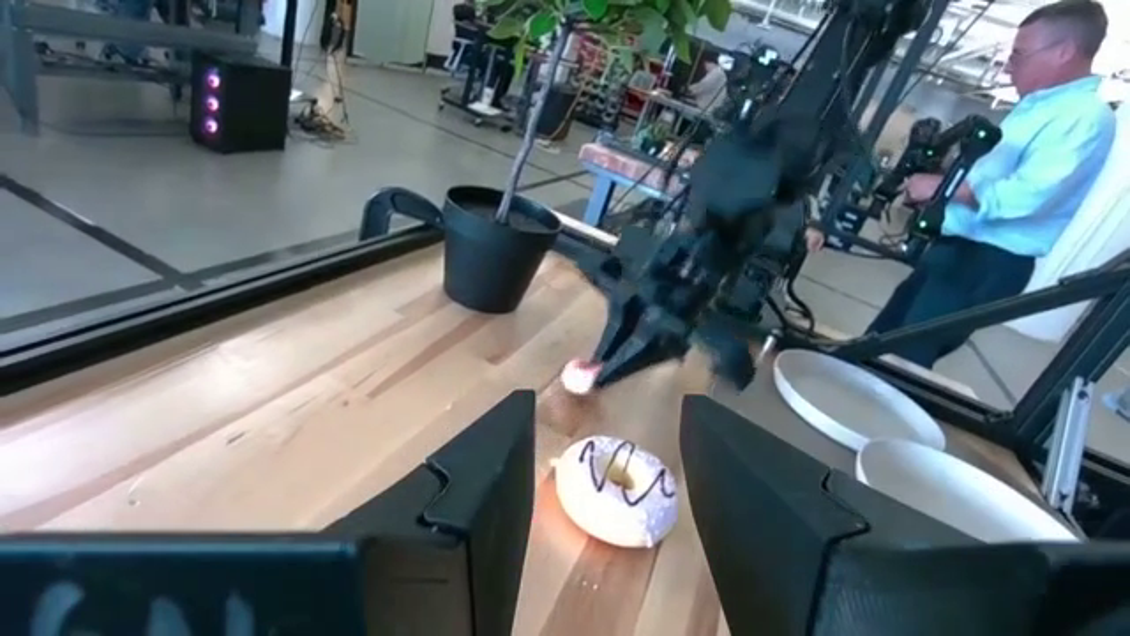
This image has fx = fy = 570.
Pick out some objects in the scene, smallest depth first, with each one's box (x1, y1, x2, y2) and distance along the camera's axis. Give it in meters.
- frosted donut: [554, 436, 678, 548], 0.372 m
- white plate: [856, 440, 1079, 542], 0.541 m
- green potted plant: [443, 0, 731, 313], 0.549 m
- black plant pot: [443, 186, 561, 314], 0.566 m
- white plate: [773, 350, 946, 450], 0.664 m
- office chair: [443, 23, 477, 78], 4.705 m

